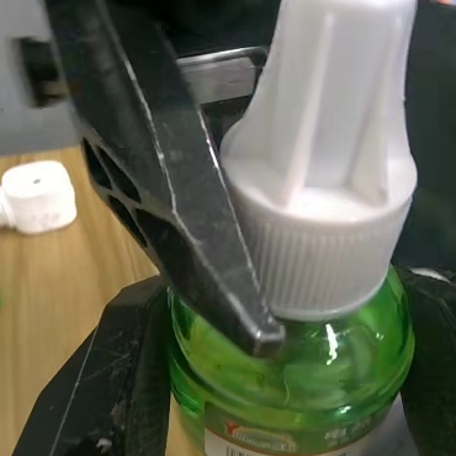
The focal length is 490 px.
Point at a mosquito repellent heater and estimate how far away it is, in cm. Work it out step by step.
Location: (28, 199)
Endpoints: (20, 165), (38, 234)
Size in pixels = sqrt((38 - 20)^2 + (234 - 165)^2) = 71 px
Physical size: about 5.5 cm
Depth = focal length * physical size / size in pixels = 490 * 5.5 / 71 = 38.0 cm
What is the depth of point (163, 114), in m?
0.07
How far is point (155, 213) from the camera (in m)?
0.07
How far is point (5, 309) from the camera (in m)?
0.34
